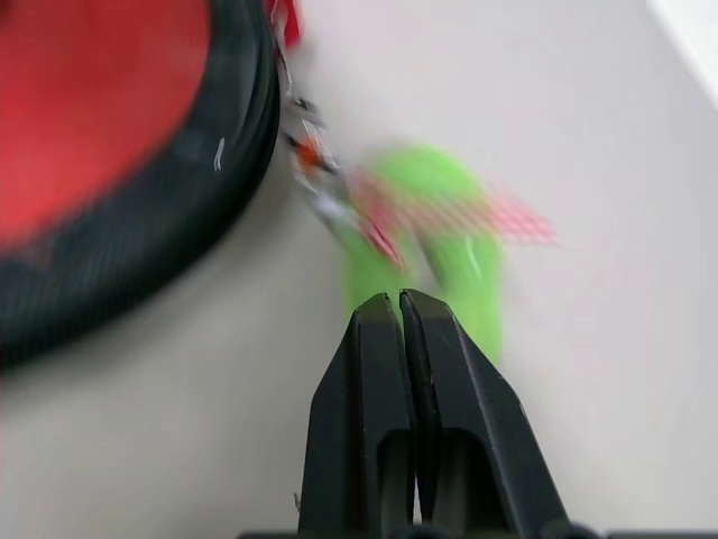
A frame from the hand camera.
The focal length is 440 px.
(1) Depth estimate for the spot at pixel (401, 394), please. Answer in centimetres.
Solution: 6.5
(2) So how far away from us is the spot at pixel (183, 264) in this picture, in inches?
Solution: 4.6
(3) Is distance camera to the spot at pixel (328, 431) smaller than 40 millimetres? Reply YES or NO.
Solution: NO
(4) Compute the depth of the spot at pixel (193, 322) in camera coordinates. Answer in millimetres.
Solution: 117
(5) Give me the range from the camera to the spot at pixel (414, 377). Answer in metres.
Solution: 0.071
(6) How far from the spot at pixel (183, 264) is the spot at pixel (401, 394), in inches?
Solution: 3.0
